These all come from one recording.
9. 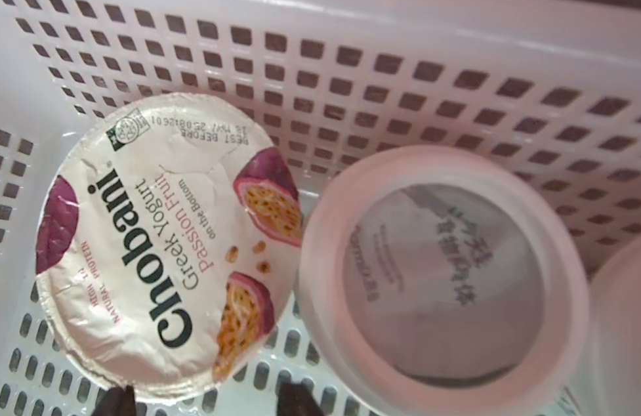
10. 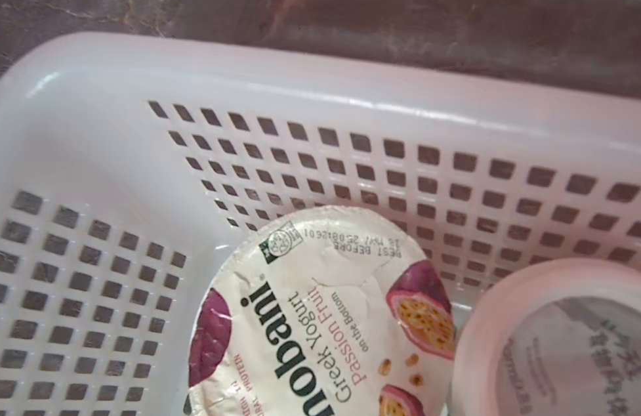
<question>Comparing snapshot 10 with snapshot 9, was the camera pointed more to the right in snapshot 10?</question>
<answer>No.</answer>
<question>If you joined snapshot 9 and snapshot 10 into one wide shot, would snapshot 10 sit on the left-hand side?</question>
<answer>Yes.</answer>
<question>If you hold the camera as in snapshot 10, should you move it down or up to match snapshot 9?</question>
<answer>Down.</answer>
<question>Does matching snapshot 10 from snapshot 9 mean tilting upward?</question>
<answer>Yes.</answer>
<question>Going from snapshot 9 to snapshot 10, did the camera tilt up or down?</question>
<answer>Up.</answer>
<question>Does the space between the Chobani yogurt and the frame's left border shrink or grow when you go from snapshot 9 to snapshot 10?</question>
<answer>Grow.</answer>
